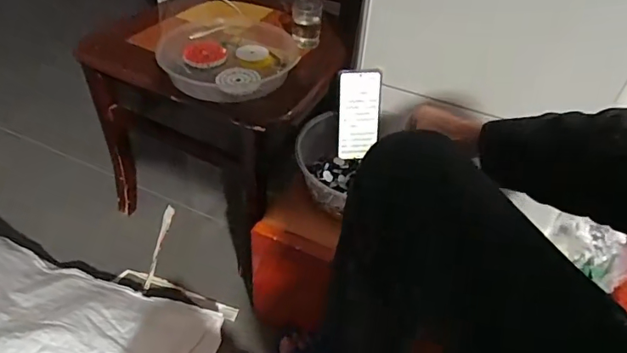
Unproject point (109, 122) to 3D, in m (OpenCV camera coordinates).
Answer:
(-0.413, -0.108, 0.964)

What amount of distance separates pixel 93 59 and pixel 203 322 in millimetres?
495

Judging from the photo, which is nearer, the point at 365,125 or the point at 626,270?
the point at 365,125

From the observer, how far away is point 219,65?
812 mm

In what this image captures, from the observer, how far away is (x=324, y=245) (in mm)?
757

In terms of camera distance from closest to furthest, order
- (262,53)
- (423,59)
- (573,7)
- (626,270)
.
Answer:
(573,7)
(423,59)
(262,53)
(626,270)

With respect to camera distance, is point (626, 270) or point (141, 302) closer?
point (141, 302)

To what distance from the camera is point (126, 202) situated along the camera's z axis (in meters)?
1.068

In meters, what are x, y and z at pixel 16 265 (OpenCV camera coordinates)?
(-0.540, 0.162, 0.855)

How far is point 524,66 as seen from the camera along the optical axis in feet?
2.556

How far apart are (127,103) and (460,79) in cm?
60.3

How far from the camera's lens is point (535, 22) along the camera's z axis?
0.704 metres

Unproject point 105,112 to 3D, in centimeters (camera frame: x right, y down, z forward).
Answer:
(-41.3, -12.6, 94.8)

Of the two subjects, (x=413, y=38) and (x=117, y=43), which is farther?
(x=117, y=43)

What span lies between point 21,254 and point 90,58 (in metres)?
0.396

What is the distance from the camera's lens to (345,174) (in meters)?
0.821

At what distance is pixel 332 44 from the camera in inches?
35.73

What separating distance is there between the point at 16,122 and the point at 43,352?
101.9 centimetres

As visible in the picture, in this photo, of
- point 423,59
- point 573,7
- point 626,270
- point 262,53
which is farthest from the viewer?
point 626,270

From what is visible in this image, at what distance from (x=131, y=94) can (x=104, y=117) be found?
0.128 m

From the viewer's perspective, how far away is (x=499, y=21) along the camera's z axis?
2.347ft

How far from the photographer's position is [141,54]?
82.2 centimetres

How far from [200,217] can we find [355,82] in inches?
20.79
